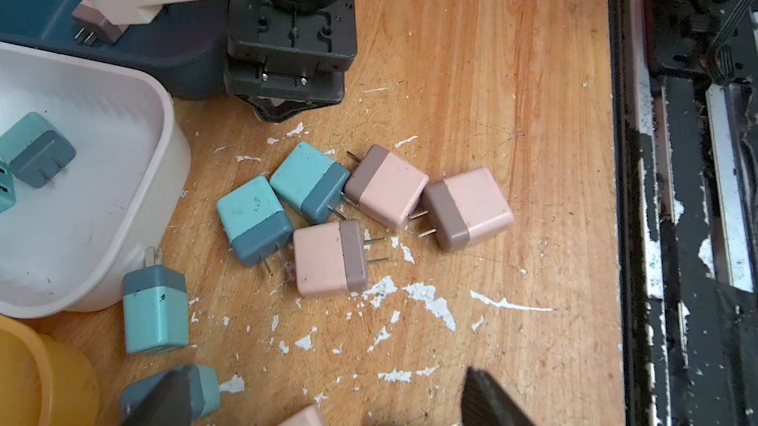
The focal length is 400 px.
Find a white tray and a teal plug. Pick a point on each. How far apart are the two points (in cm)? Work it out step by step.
White tray: pixel (48, 258), depth ≈ 30.6 cm
Teal plug: pixel (155, 318), depth ≈ 24.1 cm
Gap across the image ≈ 11.1 cm
Depth gap = 30.6 - 24.1 = 6.5 cm
Straight-line distance = sqrt(gap across the image^2 + depth gap^2) = sqrt(11.1^2 + 6.5^2) = 12.9 cm
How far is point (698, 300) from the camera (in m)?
0.25
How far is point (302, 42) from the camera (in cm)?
20.0
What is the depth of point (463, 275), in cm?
26.8
